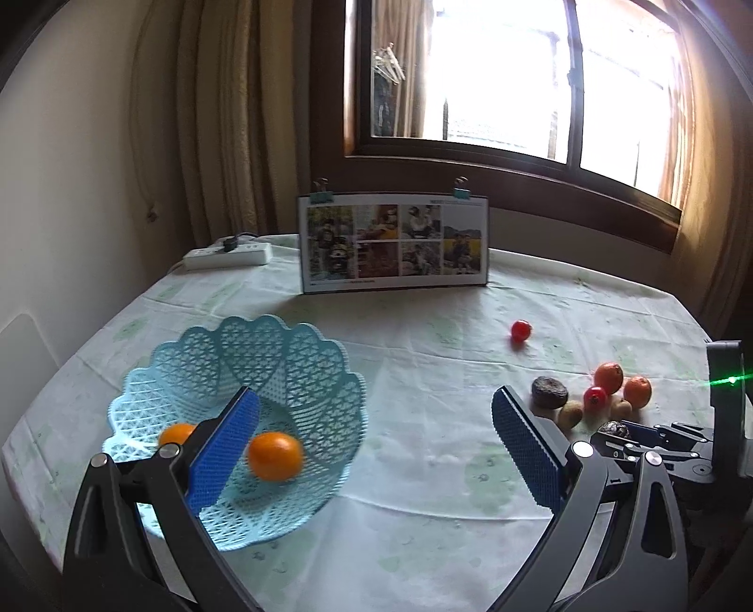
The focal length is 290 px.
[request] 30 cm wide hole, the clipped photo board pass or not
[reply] Yep.
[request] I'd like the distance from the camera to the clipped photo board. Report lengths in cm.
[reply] 41.7 cm.
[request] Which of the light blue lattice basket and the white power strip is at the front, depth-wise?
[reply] The light blue lattice basket, it seems.
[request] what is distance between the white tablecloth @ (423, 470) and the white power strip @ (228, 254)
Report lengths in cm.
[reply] About 48.9 cm apart.
